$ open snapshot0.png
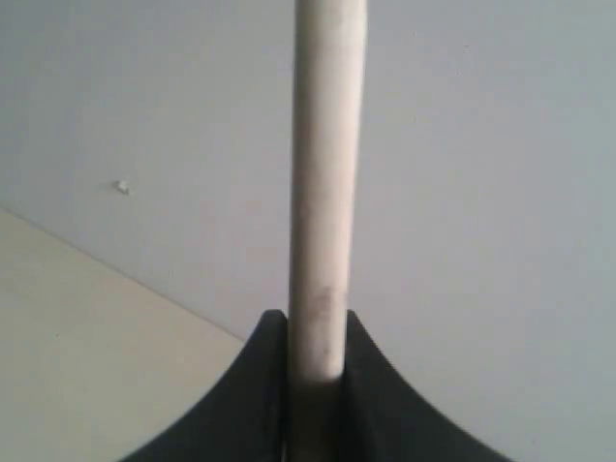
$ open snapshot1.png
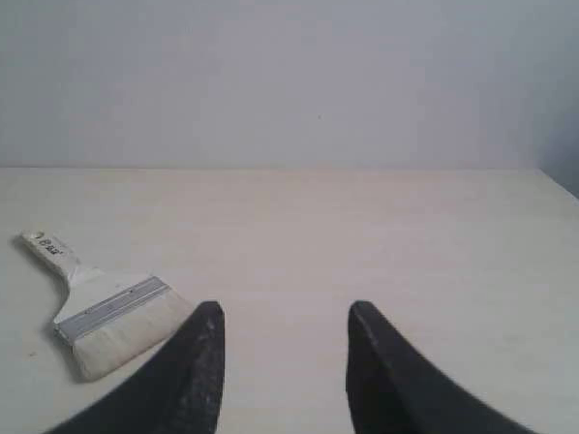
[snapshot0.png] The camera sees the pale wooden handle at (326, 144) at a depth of 2.9 in.
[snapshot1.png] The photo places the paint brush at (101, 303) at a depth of 16.6 in.
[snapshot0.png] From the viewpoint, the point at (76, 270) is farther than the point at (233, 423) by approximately 21.3 in.
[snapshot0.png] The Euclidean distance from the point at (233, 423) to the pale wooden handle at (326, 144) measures 1.7 in.
